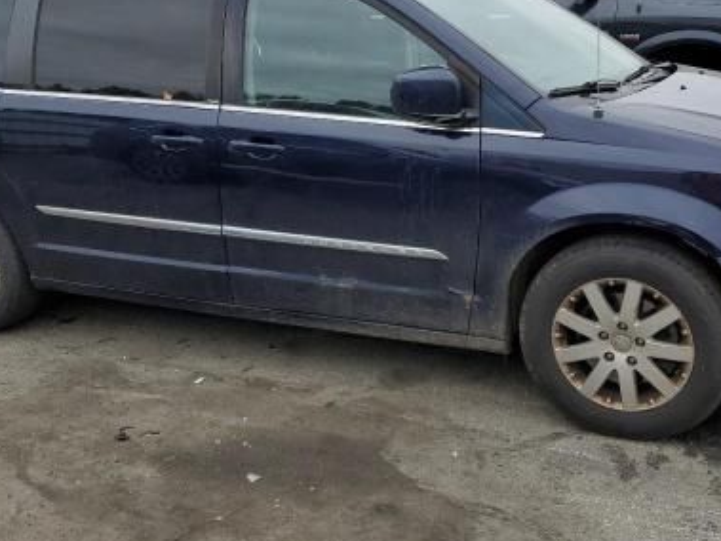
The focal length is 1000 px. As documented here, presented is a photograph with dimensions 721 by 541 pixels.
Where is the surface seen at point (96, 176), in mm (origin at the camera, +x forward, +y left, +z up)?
(4547, 1198, 428)

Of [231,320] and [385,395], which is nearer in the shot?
[385,395]

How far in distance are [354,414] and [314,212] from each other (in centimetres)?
83

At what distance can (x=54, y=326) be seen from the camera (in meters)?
5.25

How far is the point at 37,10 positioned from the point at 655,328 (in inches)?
125

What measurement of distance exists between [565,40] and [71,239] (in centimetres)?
247

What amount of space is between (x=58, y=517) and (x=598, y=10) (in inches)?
235

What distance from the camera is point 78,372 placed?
4.65m

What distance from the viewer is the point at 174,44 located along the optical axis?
436cm

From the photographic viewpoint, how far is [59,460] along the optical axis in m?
3.82

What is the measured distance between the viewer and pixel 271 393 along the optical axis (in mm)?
4323

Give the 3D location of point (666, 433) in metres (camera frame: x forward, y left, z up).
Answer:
(3.70, -1.12, -0.59)

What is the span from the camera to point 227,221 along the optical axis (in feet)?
14.1

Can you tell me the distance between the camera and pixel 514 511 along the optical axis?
11.0 ft

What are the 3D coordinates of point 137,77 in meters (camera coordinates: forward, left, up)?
(4.43, 0.99, 0.86)

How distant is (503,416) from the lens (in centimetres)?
402

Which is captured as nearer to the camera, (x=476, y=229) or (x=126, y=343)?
(x=476, y=229)

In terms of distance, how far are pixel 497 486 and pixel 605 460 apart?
1.45 ft

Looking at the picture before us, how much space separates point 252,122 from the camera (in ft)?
13.6

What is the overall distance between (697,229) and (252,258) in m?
1.84

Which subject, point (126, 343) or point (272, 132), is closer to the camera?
point (272, 132)
